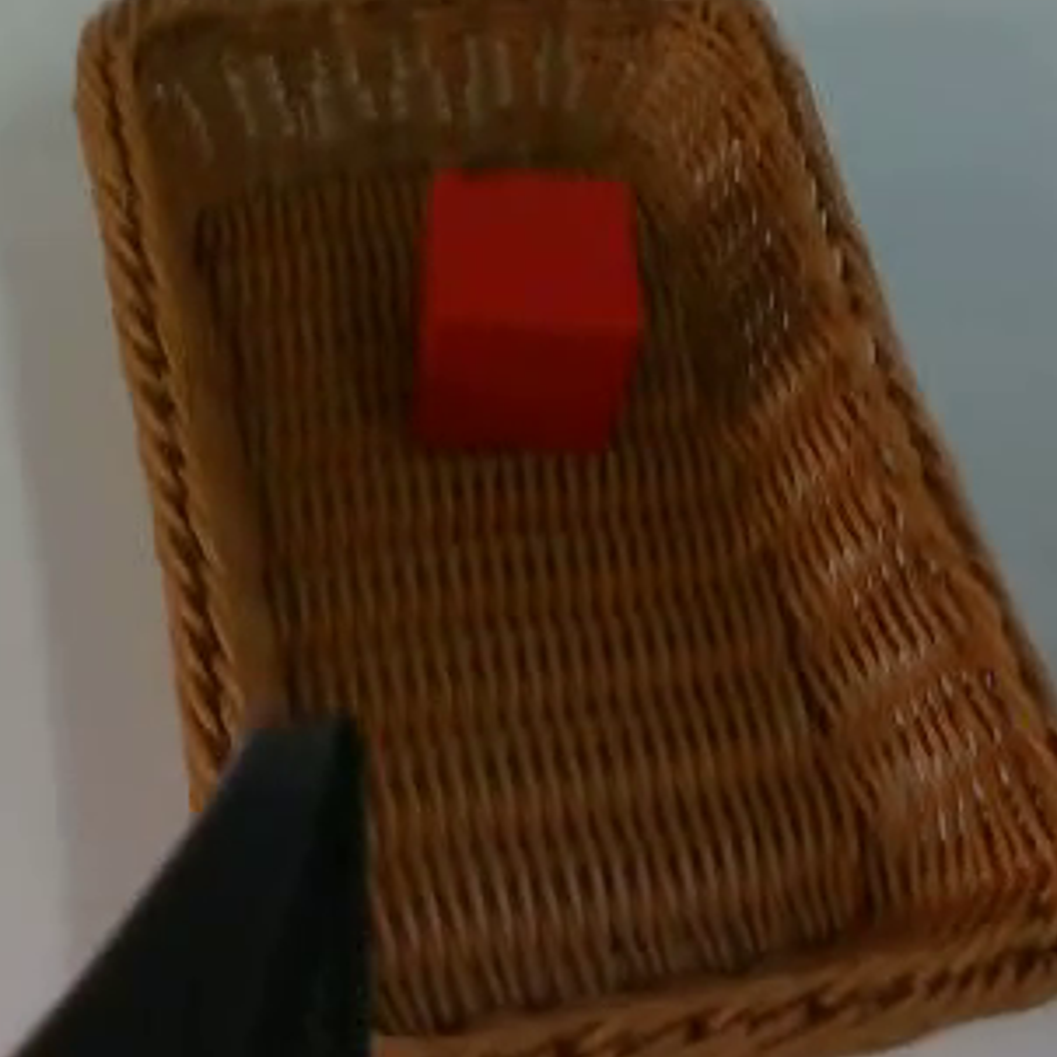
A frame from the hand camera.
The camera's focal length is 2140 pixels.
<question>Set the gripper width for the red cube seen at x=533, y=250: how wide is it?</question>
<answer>51 millimetres.</answer>
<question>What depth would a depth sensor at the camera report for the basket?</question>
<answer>502 millimetres.</answer>
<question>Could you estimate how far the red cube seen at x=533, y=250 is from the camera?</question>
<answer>521 millimetres.</answer>
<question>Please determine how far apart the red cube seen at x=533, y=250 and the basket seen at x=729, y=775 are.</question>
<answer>132 millimetres.</answer>
